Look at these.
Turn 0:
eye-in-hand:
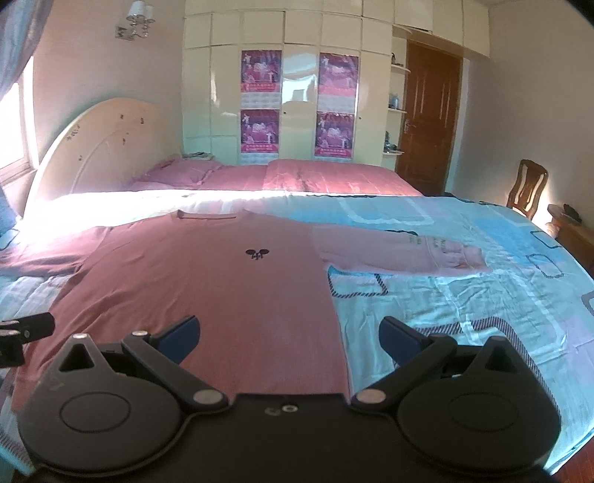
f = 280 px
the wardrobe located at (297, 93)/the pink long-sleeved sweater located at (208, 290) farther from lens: wardrobe
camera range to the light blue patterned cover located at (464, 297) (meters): 0.41
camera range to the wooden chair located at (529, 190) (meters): 1.92
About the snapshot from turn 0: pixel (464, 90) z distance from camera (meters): 2.59
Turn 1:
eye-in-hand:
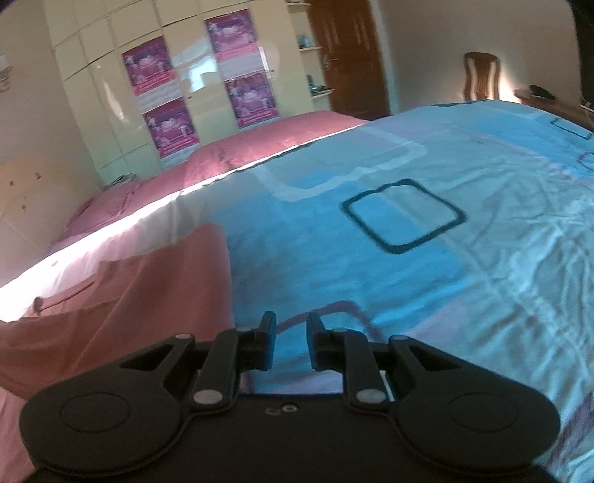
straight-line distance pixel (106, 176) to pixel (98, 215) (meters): 0.94
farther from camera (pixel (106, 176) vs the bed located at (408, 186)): pixel (106, 176)
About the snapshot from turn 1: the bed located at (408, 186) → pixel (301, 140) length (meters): 1.00
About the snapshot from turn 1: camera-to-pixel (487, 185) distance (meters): 0.27
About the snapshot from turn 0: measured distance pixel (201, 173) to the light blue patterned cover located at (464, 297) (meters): 1.88
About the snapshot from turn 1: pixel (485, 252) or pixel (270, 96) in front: pixel (485, 252)
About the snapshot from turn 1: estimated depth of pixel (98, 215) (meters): 1.32
